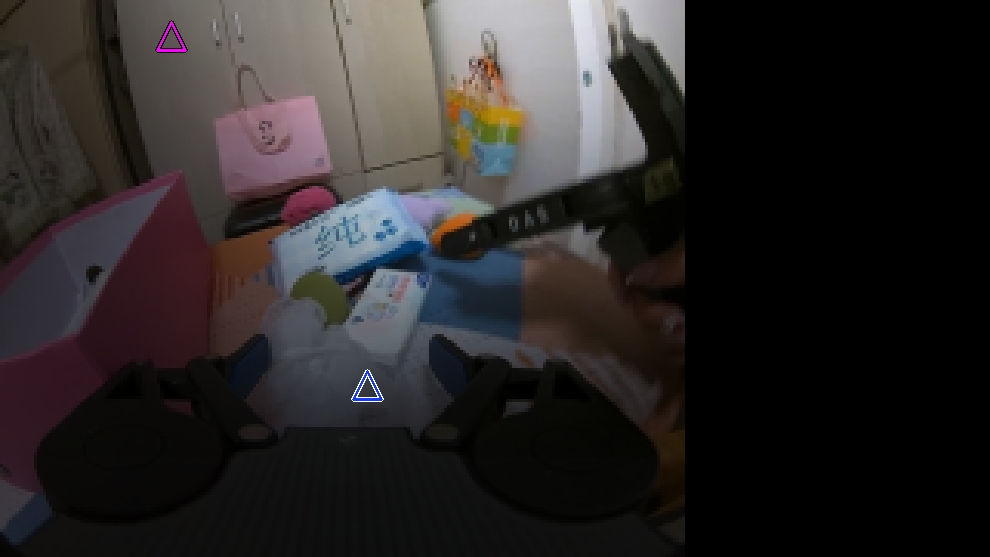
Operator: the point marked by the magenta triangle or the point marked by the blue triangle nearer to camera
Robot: The point marked by the blue triangle.
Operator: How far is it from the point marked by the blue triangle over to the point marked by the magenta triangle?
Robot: 43.0 in.
